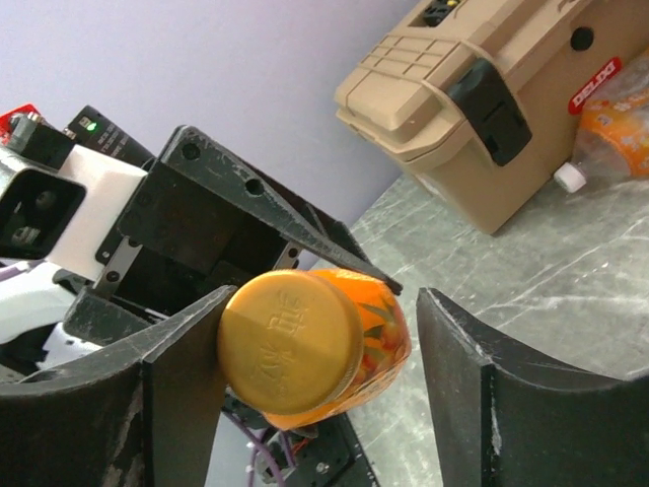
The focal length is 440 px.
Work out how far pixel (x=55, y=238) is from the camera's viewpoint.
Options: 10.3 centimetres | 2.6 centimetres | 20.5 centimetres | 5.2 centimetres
20.5 centimetres
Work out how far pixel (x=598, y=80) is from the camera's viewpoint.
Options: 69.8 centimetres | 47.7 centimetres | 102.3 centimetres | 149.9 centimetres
47.7 centimetres
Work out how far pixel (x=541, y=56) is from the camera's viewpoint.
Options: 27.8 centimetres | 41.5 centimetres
41.5 centimetres
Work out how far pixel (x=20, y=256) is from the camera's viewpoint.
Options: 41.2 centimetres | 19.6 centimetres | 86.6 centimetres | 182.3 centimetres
19.6 centimetres
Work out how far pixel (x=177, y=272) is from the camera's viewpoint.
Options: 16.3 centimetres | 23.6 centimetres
23.6 centimetres
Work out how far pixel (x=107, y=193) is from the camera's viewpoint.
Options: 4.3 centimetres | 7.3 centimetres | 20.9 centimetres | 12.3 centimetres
20.9 centimetres
